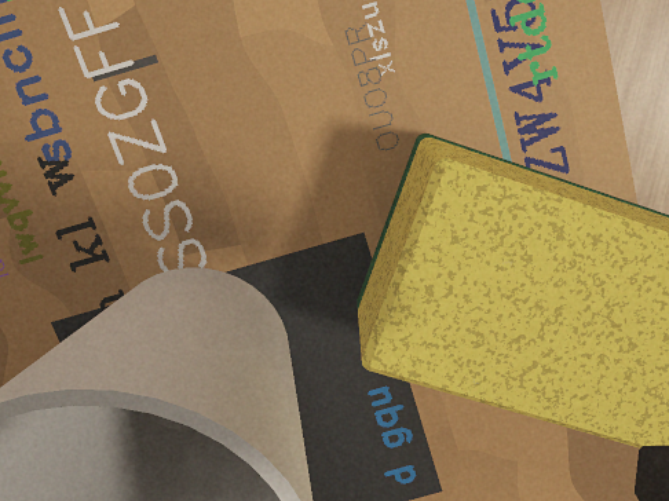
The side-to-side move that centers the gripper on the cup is 53 mm to the left.
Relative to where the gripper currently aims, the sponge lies 55 mm to the right and 5 mm up.
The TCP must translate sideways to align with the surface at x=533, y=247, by 51 mm to the right.
